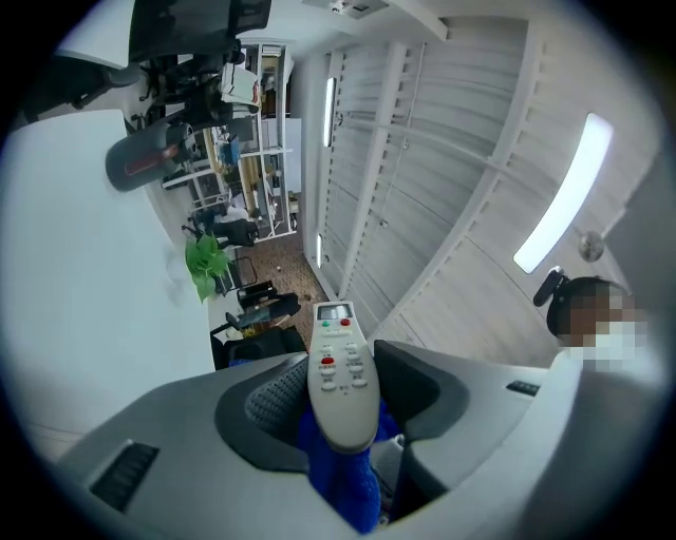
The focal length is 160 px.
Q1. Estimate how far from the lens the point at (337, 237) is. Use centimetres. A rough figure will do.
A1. The point at (337, 237) lies at roughly 409 centimeters from the camera.

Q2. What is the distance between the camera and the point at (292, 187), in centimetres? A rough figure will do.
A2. From the look of it, the point at (292, 187) is 433 centimeters from the camera.

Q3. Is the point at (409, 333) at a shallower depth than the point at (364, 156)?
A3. Nope.

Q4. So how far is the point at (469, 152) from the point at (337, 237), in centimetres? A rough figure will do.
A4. A string stretched from the point at (469, 152) to the point at (337, 237) would measure 329 centimeters.

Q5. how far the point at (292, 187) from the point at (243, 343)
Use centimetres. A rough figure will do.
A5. The point at (292, 187) and the point at (243, 343) sit about 439 centimeters from each other.

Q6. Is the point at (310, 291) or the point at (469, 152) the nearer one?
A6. In the comparison between the point at (310, 291) and the point at (469, 152), the closer to the camera is the point at (469, 152).

